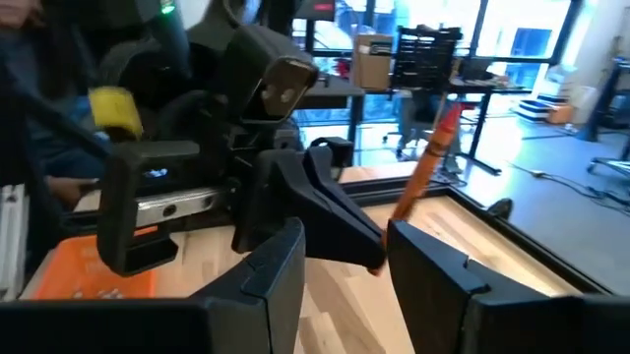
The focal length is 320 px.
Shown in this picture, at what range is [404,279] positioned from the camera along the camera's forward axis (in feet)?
0.29

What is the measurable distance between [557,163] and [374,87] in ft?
7.89

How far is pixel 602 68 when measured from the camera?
14.166 feet

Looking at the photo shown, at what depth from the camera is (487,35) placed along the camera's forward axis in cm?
418.6

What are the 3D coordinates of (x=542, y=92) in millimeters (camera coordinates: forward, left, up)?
(4714, -3305, 1261)

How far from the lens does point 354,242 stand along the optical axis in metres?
0.16

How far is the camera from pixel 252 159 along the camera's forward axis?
0.17 meters

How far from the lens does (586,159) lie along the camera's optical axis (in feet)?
11.35

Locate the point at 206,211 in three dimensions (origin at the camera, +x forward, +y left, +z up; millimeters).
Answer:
(163, 59, -18)

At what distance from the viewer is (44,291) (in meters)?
0.34

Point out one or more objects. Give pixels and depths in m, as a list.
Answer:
- held crayon (428, 168): 0.147 m

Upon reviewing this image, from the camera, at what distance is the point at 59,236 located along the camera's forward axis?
46.1 cm

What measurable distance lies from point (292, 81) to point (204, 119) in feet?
0.19

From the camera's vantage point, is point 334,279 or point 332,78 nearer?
point 334,279

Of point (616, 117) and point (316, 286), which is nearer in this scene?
point (316, 286)

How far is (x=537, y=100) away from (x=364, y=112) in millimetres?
2845

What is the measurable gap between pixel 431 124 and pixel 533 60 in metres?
2.96

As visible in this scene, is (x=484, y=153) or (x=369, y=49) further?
(x=484, y=153)
